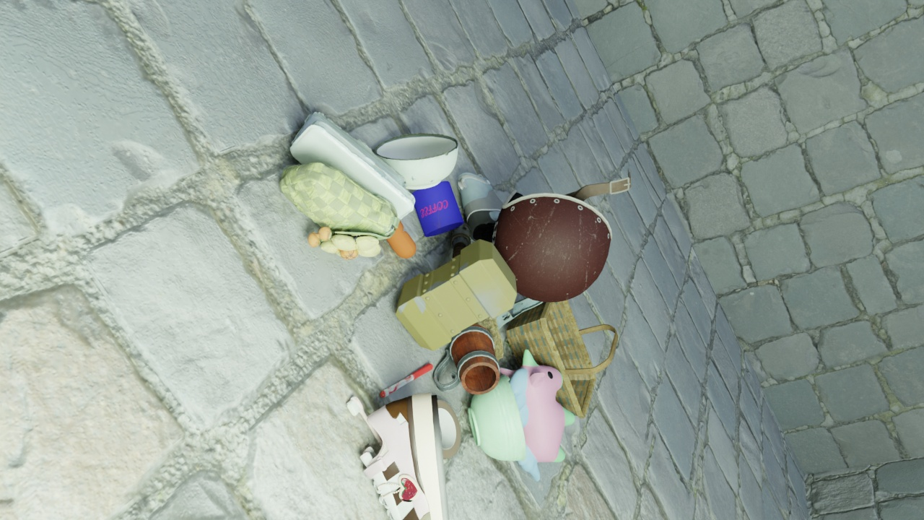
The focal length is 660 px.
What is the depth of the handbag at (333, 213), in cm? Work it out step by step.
Endpoints: (284, 170), (389, 238)
Real size ≈ 19.0 cm
Size in pixels = √((389 - 284)² + (238 - 170)²) = 125 px
Depth = focal length × real size / size in pixels = 660 × 19.0 / 125 = 100.3 cm
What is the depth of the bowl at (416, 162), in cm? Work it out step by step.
Endpoints: (374, 151), (458, 150)
Real size ≈ 15.4 cm
Size in pixels = √((458 - 374)² + (151 - 150)²) = 84 px
Depth = focal length × real size / size in pixels = 660 × 15.4 / 84 = 121.0 cm
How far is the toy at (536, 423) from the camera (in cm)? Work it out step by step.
Endpoints: (528, 349), (549, 462)
Real size ≈ 21.7 cm
Size in pixels = √((549 - 528)² + (462 - 349)²) = 115 px
Depth = focal length × real size / size in pixels = 660 × 21.7 / 115 = 124.5 cm
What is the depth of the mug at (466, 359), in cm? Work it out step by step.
Endpoints: (473, 324), (473, 395)
Real size ≈ 12.2 cm
Size in pixels = 395 - 324 = 71 px
Depth = focal length × real size / size in pixels = 660 × 12.2 / 71 = 113.4 cm
